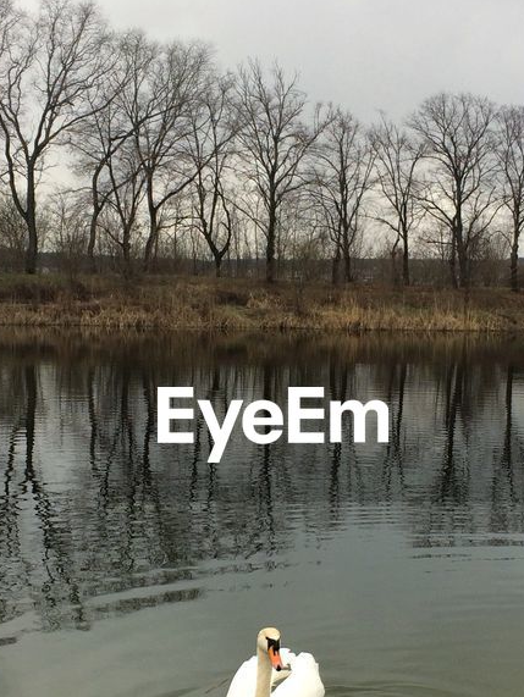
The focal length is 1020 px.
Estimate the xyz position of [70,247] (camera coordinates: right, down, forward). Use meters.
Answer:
(-12.01, -6.29, 64.64)

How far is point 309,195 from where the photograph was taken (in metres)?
73.6

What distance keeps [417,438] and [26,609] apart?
507 inches

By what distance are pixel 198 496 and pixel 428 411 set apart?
11775 millimetres

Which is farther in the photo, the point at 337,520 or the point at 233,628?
the point at 337,520

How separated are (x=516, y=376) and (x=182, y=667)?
28.5 m

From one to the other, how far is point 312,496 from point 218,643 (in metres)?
6.62

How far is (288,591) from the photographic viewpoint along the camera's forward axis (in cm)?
1065

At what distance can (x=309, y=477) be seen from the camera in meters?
17.1

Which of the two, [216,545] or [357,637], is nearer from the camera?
[357,637]

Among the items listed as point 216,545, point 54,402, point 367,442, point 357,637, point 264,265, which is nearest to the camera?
point 357,637

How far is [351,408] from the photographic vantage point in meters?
25.8

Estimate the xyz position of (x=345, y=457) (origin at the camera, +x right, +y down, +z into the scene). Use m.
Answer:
(1.59, 2.08, 19.29)

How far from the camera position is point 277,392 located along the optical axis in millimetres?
29538

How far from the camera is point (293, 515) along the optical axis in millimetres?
14199

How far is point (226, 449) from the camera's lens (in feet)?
64.2

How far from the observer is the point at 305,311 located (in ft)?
200

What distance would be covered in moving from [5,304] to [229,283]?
47.9ft

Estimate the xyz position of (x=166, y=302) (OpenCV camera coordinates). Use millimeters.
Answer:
(-5544, -2655, 59826)

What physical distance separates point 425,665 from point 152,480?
847 centimetres

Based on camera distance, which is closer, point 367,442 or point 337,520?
point 337,520

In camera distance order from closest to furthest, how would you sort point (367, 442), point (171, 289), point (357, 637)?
point (357, 637), point (367, 442), point (171, 289)

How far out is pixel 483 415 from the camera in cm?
2518
